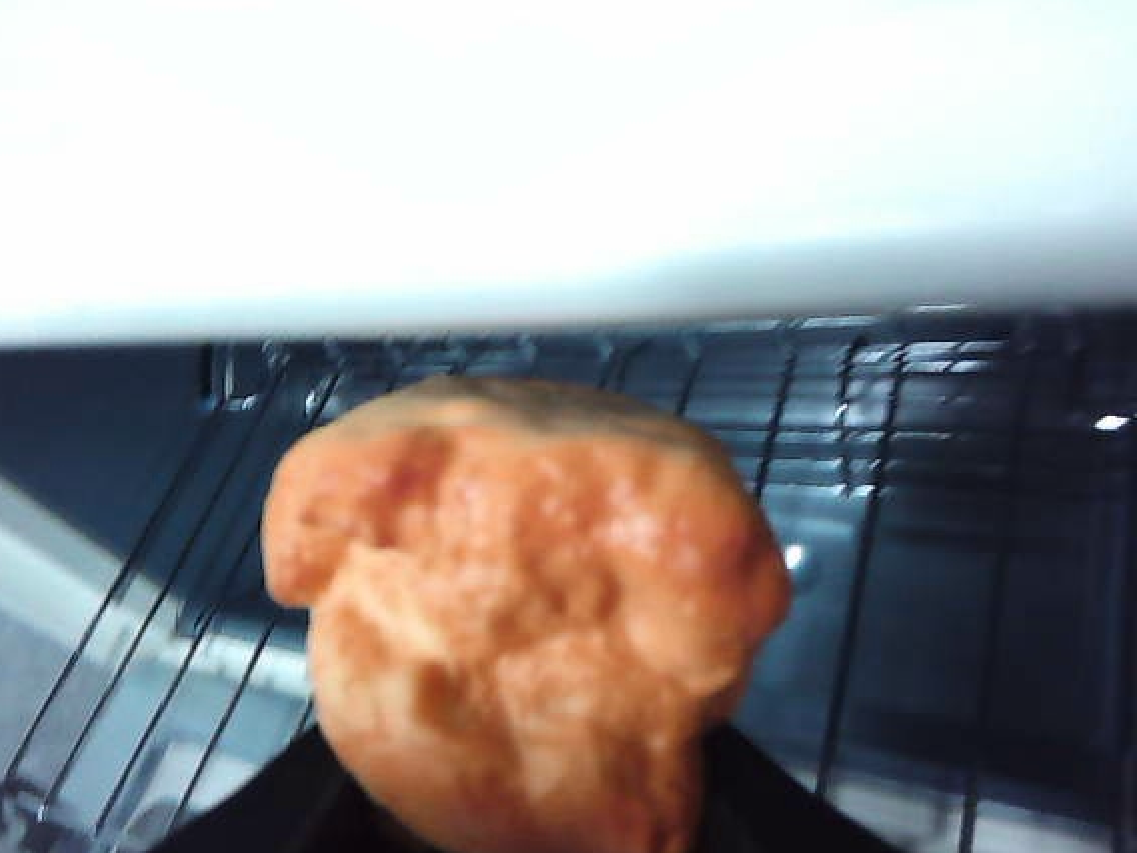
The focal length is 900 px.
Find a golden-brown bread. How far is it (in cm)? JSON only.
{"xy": [534, 568], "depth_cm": 7.4}
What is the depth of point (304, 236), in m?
0.09
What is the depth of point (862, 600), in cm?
24.7
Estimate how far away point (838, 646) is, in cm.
24.3
